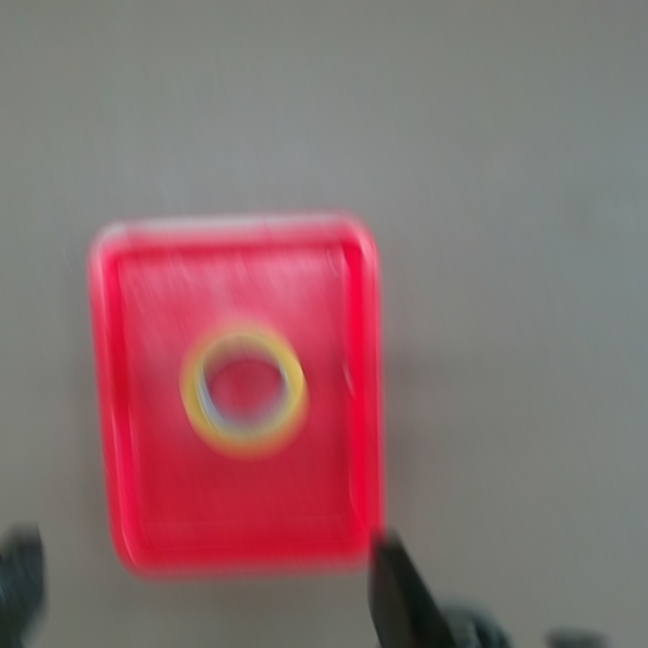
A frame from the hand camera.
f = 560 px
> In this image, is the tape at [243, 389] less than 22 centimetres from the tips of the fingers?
nope
